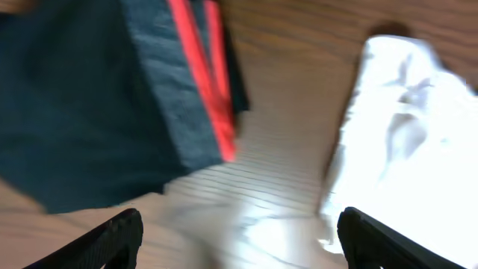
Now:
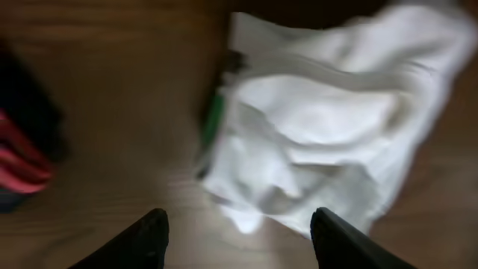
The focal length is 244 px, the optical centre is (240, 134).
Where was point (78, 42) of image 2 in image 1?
[286, 53]
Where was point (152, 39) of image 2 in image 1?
[343, 66]
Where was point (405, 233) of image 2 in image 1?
out of view
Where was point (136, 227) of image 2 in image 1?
on the gripper
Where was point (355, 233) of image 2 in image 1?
on the gripper
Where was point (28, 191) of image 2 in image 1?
[226, 160]
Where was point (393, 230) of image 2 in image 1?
out of view
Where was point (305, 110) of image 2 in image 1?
out of view
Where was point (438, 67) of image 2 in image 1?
out of view
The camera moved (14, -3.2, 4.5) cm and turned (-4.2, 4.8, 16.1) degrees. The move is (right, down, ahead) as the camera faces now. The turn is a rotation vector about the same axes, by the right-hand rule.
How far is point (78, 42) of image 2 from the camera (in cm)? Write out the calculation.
In image 1: (286, 53)
Lens distortion: small
Without the rotation = (286, 53) rotated by (4.2, -4.8, -16.1) degrees = (239, 27)
Parallax in x = 239 − 78 = 161 px
Pixels from centre = 239 − 240 = -1 px
Depth = (focal length × move right − pixels from centre × move ahead) / parallax = (244 × 14 − (-1) × 4.5) / 161 = (3416 − (-4.5)) / 161 = 3420.5 / 161 = 21.2 cm
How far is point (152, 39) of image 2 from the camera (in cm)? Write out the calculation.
In image 1: (343, 66)
Lens distortion: small
Without the rotation = (343, 66) rotated by (4.2, -4.8, -16.1) degrees = (297, 25)
Parallax in x = 297 − 152 = 145 px
Pixels from centre = 297 − 240 = 57 px
Depth = (focal length × move right − pixels from centre × move ahead) / parallax = (244 × 14 − 57 × 4.5) / 145 = (3416 − 256.5) / 145 = 3159.5 / 145 = 21.8 cm
